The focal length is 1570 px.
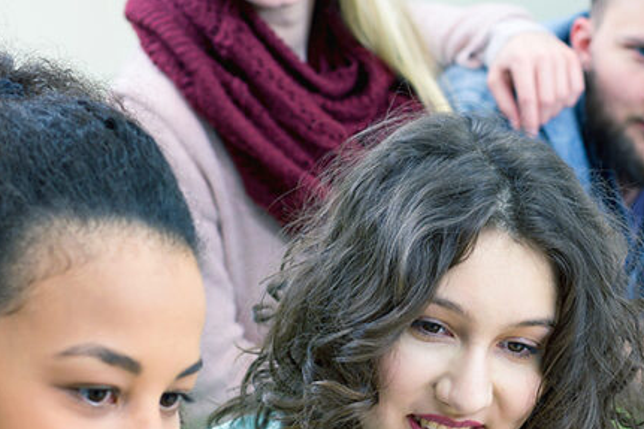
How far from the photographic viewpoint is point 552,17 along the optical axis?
16.9 ft

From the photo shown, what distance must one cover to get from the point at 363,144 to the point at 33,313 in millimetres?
1182

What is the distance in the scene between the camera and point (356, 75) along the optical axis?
2.23 m

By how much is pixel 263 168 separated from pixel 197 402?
0.36 m

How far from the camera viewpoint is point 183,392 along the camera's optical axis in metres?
1.08

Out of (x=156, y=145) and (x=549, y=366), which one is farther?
(x=549, y=366)

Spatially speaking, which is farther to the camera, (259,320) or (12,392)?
(259,320)

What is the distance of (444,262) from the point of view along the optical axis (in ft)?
4.82

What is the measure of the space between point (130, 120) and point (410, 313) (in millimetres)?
424

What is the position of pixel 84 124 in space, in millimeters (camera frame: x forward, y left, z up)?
(1089, 162, 61)

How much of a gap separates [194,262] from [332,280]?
0.45m

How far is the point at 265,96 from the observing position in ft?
7.04

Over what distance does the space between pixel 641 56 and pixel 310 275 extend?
2.78 ft

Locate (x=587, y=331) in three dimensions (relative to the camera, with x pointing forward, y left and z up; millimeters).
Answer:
(1507, -258, -113)

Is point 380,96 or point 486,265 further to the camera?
point 380,96

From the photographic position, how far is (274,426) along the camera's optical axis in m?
1.60

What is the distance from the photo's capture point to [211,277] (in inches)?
79.9

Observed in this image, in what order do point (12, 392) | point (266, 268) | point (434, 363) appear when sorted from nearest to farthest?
1. point (12, 392)
2. point (434, 363)
3. point (266, 268)

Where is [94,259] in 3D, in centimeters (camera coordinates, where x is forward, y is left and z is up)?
(102, 15, -3)

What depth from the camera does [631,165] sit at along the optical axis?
2.21 m

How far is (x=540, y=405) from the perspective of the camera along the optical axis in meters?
1.52

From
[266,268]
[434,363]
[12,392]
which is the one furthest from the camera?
[266,268]

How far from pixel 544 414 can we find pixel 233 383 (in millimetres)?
556
